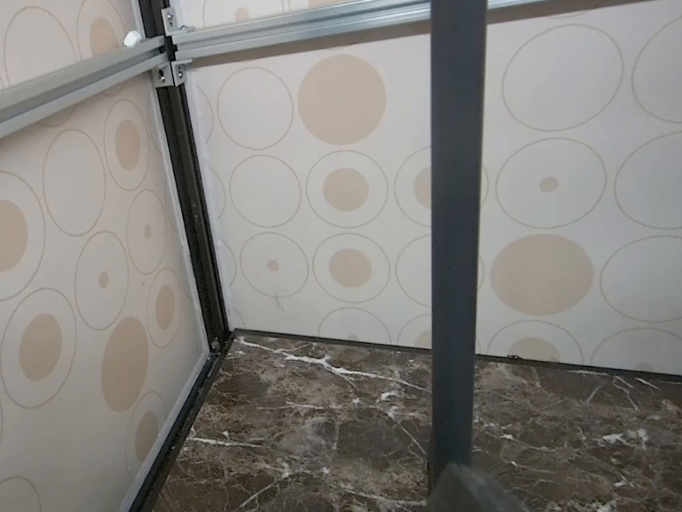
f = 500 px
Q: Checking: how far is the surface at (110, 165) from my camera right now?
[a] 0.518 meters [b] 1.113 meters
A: [a]
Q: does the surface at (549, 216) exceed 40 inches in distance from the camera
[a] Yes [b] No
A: [b]
